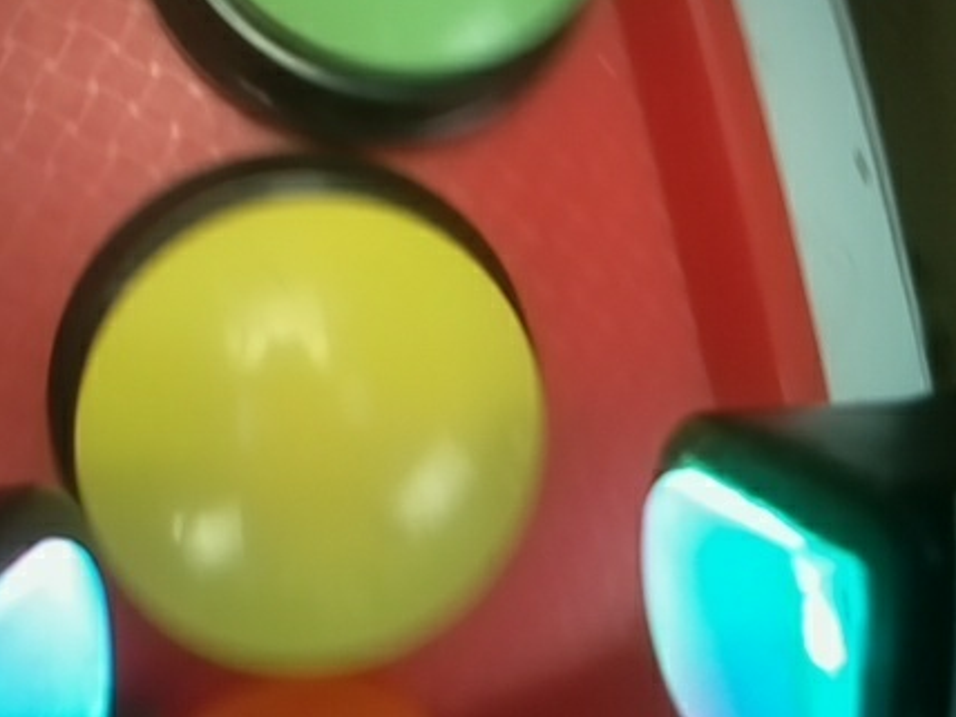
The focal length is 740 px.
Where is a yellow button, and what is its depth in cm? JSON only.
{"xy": [309, 427], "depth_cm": 10.6}
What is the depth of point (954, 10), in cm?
15.1
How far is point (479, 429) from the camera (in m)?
0.113
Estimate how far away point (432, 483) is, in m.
0.111
